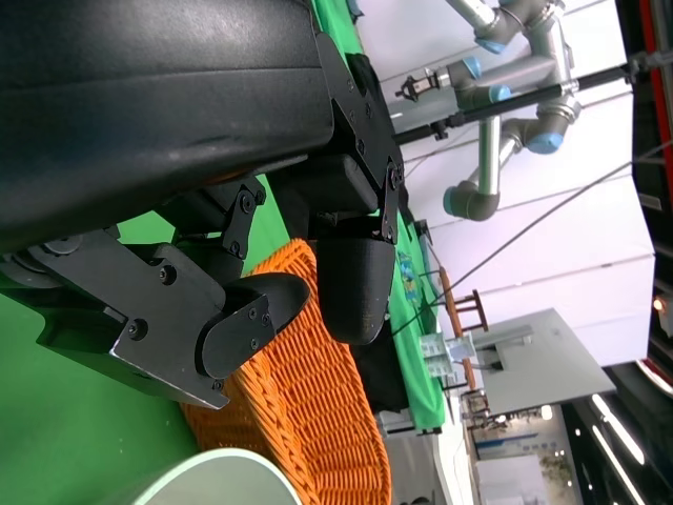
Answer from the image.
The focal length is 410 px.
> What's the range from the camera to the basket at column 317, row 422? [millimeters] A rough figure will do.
About 436 mm
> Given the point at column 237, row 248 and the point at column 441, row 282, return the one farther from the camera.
The point at column 441, row 282
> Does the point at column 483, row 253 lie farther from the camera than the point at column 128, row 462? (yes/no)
Yes
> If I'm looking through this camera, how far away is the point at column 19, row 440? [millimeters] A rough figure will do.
About 199 mm
